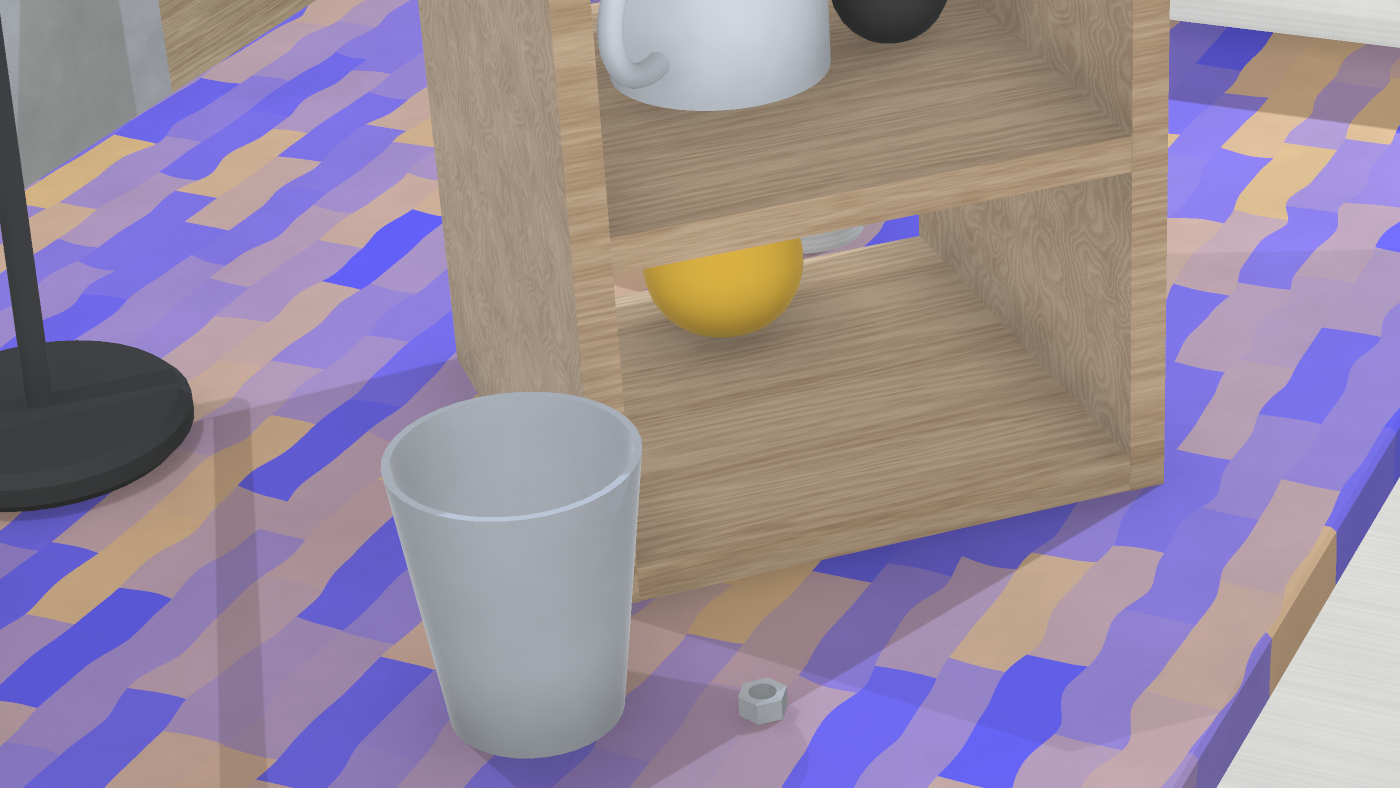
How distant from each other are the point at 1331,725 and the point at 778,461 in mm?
702

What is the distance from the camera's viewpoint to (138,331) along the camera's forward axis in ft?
4.71

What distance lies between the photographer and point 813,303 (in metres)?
1.39

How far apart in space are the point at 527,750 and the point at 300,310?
38.9 centimetres

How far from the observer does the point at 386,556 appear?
124.5cm

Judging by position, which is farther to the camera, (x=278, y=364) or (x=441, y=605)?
(x=278, y=364)

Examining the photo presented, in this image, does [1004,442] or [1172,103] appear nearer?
[1004,442]

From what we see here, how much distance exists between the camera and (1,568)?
1255 mm

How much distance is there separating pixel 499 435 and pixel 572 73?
13.6 cm

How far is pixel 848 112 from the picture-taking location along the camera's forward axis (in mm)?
1217

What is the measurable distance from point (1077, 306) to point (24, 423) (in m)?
0.45

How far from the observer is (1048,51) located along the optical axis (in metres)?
1.24

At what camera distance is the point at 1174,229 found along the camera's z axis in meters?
1.46

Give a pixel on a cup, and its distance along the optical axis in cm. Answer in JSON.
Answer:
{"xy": [523, 578], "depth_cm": 106.8}

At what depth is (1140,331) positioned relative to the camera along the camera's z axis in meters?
1.22

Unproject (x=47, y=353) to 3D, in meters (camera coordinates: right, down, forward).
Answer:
(-0.288, -0.018, 1.380)

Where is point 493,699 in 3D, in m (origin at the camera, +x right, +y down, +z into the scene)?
(-0.073, 0.108, 1.102)

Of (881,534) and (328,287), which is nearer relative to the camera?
(881,534)
